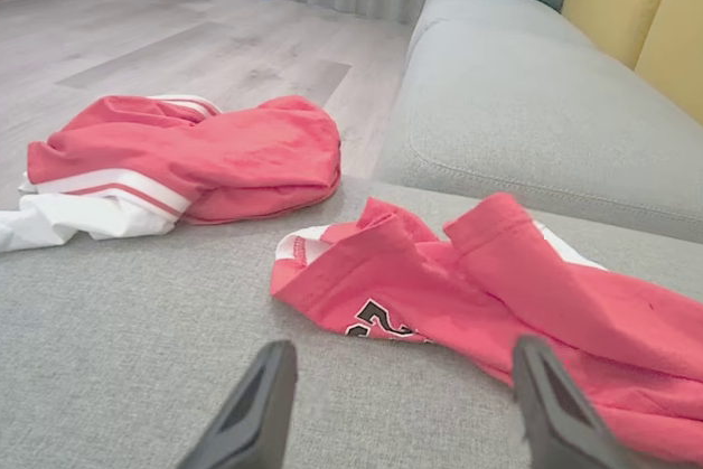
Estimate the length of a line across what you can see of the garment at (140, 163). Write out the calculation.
Actual span ≈ 21.0 cm
Opposite edges: (27, 176), (340, 142)
Span in pixels = √((340 − 27)² + (176 − 142)²) = 315 px
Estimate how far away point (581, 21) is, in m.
2.074
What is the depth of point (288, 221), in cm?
36.9
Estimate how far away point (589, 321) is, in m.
0.259
